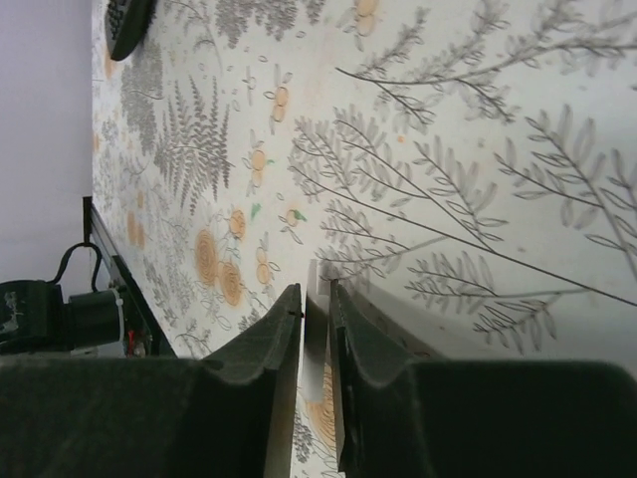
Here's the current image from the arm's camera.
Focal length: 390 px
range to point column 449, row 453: 3.0 centimeters
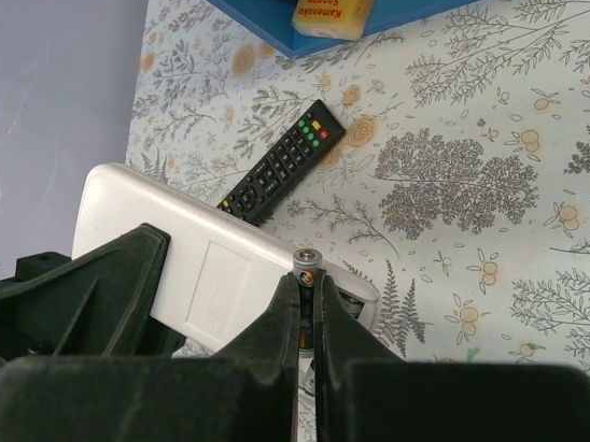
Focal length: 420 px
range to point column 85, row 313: 17.7 centimeters
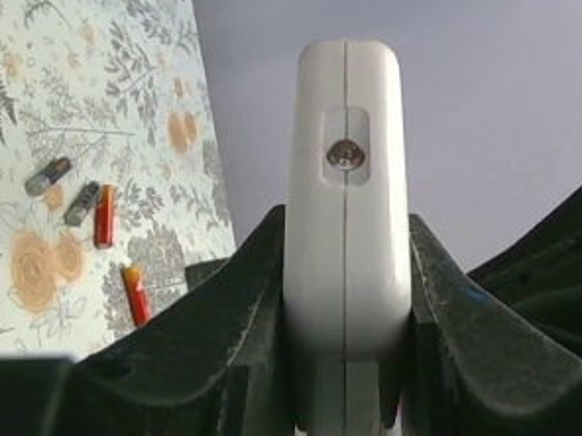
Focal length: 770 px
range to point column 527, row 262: 21.1 centimeters
